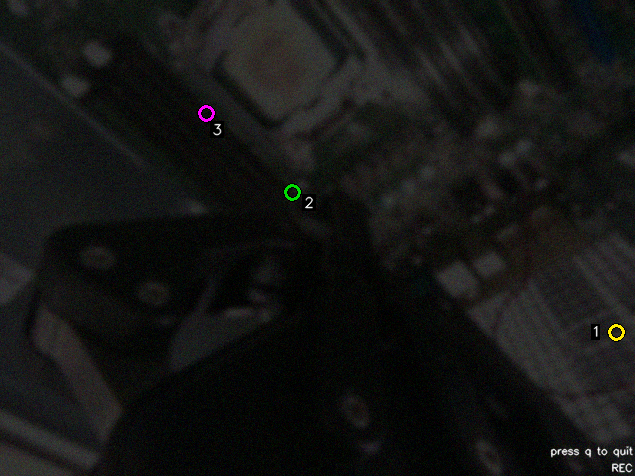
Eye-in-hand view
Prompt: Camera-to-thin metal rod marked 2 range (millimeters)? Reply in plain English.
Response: 224 mm, roughly.

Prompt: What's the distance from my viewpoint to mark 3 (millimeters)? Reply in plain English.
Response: Depth: 203 mm.

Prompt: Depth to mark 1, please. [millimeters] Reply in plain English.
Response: About 163 mm.

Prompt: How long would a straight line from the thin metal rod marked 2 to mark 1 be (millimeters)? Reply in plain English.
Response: About 165 mm apart.

